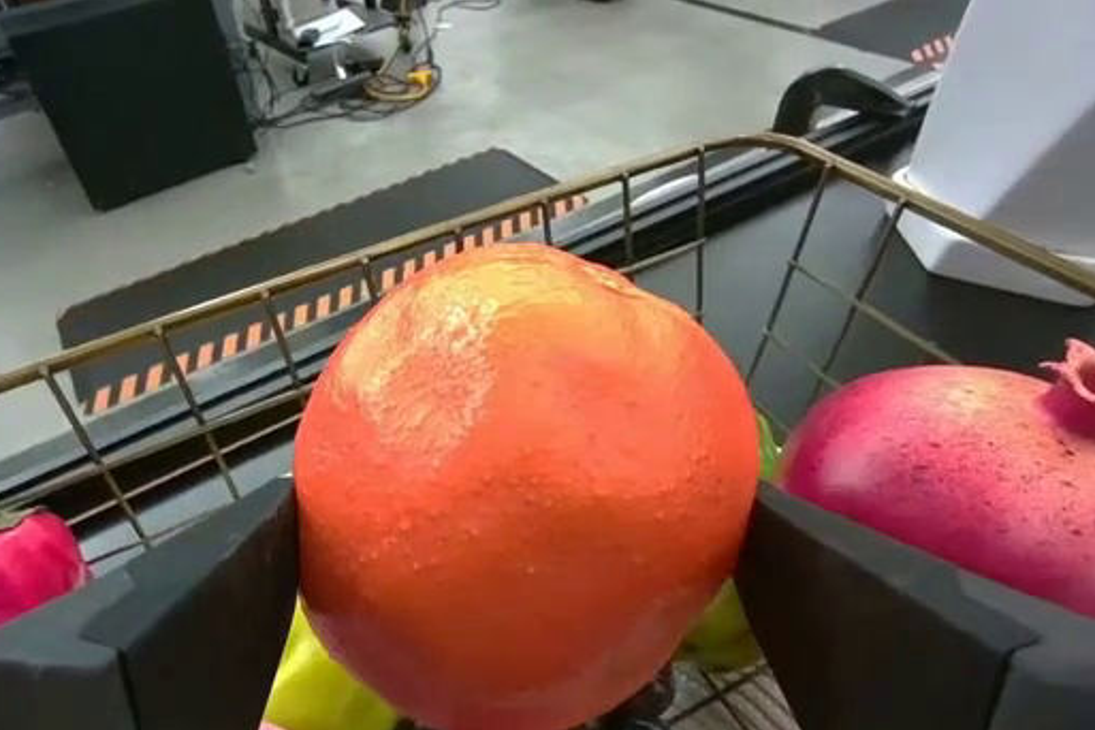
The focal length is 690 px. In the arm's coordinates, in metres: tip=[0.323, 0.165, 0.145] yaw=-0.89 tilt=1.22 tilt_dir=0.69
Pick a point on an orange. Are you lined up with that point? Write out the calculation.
Orange: pixel (524, 479)
Where the gripper would land, going straight down: (518, 508)
Gap right in the image ≈ 0.000 m
Gap up in the image ≈ -0.016 m, ignoring height (the point only appears above the landing spot because of the viewpoint)
Image right, in the arm's axes = (cos(yaw), sin(yaw)) = (cos(-0.89), sin(-0.89)) = (0.629, -0.777)
Image up, in the arm's axes = (-sin(yaw), cos(yaw)) = (0.777, 0.629)
Move = gap right * image right + gap up * image up = 0.000 * (0.629, -0.777) + (-0.016) * (0.777, 0.629) = (-0.012, -0.010) m
Target = tip + move = (0.323, 0.165) + (-0.012, -0.010) = (0.311, 0.155) m
Distance to move = sqrt((-0.012)^2 + (-0.010)^2) = 0.016 m
Lined up (within 0.02 m)? 0.016 < 0.02, so yes
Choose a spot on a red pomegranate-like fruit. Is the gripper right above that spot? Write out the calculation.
Red pomegranate-like fruit: pixel (961, 479)
Where the gripper would land, going straight down: (518, 508)
Gap right in the image ≈ 0.083 m
Gap up in the image ≈ 0.014 m
Image right, in the arm's axes = (cos(yaw), sin(yaw)) = (cos(-0.89), sin(-0.89)) = (0.629, -0.777)
Image up, in the arm's axes = (-sin(yaw), cos(yaw)) = (0.777, 0.629)
Move = gap right * image right + gap up * image up = 0.083 * (0.629, -0.777) + 0.014 * (0.777, 0.629) = (0.063, -0.056) m
Target = tip + move = (0.323, 0.165) + (0.063, -0.056) = (0.386, 0.109) m
Distance to move = sqrt(0.063^2 + (-0.056)^2) = 0.084 m
Lined up (within 0.02 m)? 0.084 >= 0.02, so no
